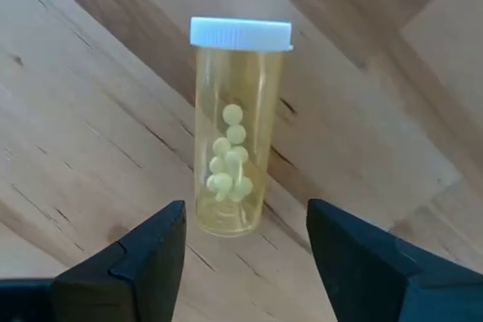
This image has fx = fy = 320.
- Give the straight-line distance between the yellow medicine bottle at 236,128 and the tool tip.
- The Euclidean distance from the gripper fingertips to the yellow medicine bottle at 236,128 is 2.9 centimetres.
